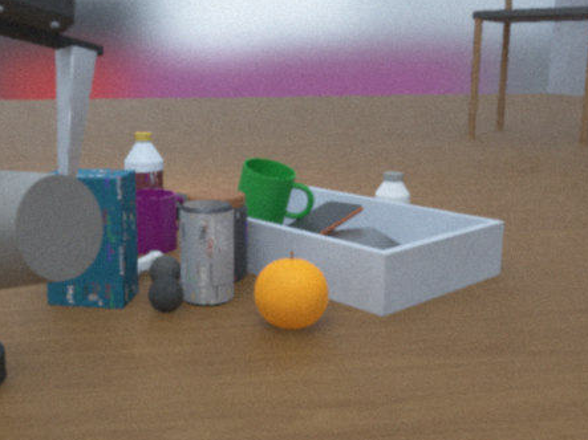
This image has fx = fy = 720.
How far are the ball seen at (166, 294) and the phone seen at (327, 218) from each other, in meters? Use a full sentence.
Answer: The segment joining the ball seen at (166, 294) and the phone seen at (327, 218) has a length of 0.333 meters.
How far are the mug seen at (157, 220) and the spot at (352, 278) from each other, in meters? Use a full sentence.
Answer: The segment joining the mug seen at (157, 220) and the spot at (352, 278) has a length of 0.351 meters.
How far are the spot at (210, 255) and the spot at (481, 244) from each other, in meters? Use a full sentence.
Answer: The segment joining the spot at (210, 255) and the spot at (481, 244) has a length of 0.373 meters.
